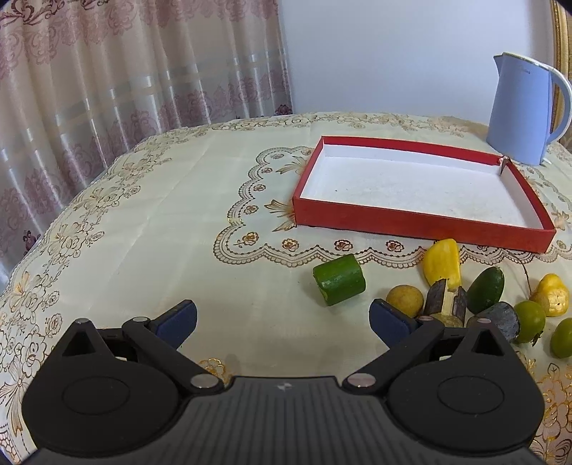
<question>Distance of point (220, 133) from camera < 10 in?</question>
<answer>nope</answer>
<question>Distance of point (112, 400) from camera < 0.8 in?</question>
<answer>nope</answer>
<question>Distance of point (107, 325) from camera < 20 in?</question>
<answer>yep</answer>
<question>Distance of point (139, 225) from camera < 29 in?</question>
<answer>yep</answer>
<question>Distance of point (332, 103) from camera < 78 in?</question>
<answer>yep</answer>
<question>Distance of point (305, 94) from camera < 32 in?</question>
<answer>nope</answer>
